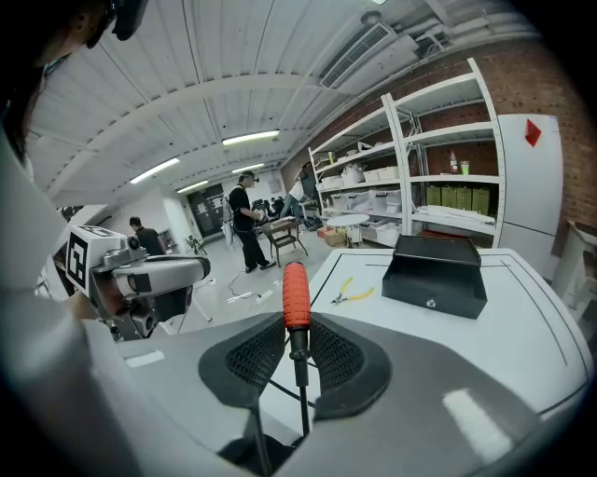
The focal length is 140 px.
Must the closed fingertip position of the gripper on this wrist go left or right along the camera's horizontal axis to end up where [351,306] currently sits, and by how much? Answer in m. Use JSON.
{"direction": "right", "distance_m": 0.142}

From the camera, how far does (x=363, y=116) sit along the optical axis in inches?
76.52

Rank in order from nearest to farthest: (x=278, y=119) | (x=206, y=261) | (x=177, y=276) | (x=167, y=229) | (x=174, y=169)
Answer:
(x=177, y=276)
(x=206, y=261)
(x=278, y=119)
(x=174, y=169)
(x=167, y=229)

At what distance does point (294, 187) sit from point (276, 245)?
8.604 ft

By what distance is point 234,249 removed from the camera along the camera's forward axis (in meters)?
3.95

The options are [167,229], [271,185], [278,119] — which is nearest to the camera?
[278,119]

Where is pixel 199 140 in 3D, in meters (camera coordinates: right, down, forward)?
(-2.279, -2.362, 2.426)

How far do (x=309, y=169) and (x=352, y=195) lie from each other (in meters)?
2.31

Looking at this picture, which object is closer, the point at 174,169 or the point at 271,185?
the point at 174,169

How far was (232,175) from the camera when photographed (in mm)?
5309

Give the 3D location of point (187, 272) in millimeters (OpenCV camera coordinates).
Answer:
(-114, 31, 122)

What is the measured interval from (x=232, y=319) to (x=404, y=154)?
2692mm

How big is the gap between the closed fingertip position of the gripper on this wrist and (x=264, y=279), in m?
2.15

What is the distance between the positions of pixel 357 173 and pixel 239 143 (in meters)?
3.46

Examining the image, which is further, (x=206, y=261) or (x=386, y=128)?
(x=386, y=128)

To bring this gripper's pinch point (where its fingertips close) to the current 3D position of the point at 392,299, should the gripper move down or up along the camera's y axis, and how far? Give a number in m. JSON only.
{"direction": "down", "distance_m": 0.093}

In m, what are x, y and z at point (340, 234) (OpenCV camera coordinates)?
(0.814, -0.157, 2.665)

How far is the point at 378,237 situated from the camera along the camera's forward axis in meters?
1.89

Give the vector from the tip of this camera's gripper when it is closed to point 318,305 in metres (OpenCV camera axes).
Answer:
(0.063, 0.118, 0.256)

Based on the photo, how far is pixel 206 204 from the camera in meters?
5.34

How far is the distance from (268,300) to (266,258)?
1.32 m

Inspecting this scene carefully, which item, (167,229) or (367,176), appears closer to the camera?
(367,176)

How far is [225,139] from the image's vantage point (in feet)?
7.77

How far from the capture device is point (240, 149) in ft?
12.64

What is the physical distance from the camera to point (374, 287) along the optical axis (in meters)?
0.37

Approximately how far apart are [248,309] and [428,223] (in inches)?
107.61

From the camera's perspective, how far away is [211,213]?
5.45 m
